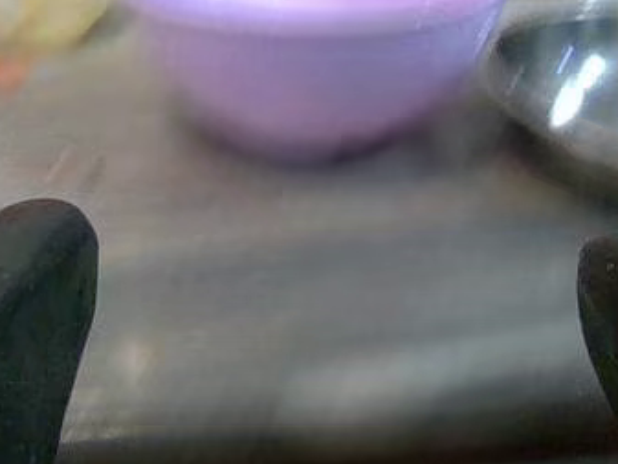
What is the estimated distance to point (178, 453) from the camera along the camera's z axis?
171 millimetres

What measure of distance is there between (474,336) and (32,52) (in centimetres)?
26.1

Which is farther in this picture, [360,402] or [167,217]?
[167,217]

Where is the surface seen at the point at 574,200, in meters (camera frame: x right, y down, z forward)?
(0.087, -0.010, 0.245)

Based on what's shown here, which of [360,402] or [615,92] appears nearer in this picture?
[360,402]

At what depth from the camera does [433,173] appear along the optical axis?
0.260 m

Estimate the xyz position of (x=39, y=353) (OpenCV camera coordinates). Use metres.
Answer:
(-0.028, 0.013, 0.078)

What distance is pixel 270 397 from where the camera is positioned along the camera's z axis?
177mm

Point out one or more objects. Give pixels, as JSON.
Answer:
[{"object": "lilac bowl", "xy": [314, 21]}]

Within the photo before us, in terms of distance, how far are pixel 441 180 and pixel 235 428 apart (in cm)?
12.2

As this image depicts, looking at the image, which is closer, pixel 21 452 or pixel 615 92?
pixel 21 452

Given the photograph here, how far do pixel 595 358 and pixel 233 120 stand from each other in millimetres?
172

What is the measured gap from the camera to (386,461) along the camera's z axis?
181 millimetres

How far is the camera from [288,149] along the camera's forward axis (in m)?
0.259

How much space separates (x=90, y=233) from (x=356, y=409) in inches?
3.79

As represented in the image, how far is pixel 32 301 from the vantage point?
76 millimetres

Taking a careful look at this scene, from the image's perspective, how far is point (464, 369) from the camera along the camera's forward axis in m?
0.184

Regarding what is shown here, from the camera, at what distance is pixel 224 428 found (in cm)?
17.1
